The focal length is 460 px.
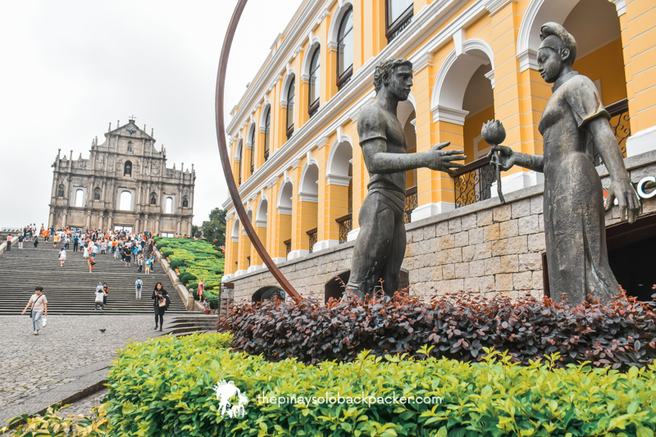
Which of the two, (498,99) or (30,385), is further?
(498,99)

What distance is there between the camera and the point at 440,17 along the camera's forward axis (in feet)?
35.7

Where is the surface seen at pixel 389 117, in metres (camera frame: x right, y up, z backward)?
(0.54, 0.88, -3.97)

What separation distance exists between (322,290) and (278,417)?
12.5 m

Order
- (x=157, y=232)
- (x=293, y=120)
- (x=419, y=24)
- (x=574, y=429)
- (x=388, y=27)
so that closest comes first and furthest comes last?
(x=574, y=429) → (x=419, y=24) → (x=388, y=27) → (x=293, y=120) → (x=157, y=232)

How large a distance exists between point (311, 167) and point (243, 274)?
7.84 meters

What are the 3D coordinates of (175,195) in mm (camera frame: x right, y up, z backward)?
(-25091, 3767, -75000)

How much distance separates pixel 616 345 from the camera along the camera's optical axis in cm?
260

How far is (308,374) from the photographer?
2.39m

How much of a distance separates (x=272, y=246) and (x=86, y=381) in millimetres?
14749

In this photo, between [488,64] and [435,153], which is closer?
[435,153]

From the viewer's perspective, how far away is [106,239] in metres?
46.4

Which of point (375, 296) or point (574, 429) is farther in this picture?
point (375, 296)

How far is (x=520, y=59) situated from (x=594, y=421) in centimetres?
861

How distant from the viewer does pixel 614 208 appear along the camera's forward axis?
21.8 feet

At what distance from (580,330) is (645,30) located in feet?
20.8

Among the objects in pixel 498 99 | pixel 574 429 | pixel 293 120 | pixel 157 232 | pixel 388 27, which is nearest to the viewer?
pixel 574 429

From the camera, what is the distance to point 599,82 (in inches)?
416

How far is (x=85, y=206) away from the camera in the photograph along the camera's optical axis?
69.2 m

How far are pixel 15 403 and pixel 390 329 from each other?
4279 mm

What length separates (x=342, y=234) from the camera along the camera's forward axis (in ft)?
50.9

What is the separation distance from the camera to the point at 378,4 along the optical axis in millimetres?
13766

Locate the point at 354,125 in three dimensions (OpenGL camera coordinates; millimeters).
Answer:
(833, 2898, -14297)
